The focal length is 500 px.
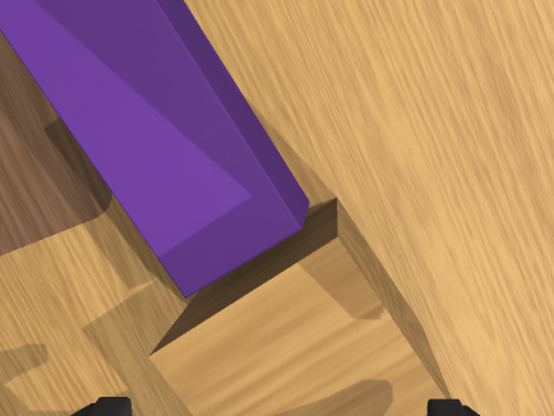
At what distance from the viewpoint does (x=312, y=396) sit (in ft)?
0.43

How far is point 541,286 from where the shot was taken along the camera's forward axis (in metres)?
0.18

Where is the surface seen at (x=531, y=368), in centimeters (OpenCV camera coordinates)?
(9.8, 6.2, 18.3)

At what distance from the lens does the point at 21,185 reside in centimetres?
19.2

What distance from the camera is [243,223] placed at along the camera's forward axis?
13.9cm

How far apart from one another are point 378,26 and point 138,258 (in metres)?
0.12

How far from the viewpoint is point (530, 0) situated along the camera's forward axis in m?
0.16

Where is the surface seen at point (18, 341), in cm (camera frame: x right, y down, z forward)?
(-10.0, 5.2, 20.5)

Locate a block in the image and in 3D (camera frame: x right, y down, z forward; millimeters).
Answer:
(304, 364), at (7, 41, 130)

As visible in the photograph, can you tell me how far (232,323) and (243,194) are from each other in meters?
0.03

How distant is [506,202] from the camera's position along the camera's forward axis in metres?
0.17

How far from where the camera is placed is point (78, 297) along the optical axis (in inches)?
7.83

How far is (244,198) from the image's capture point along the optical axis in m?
0.14
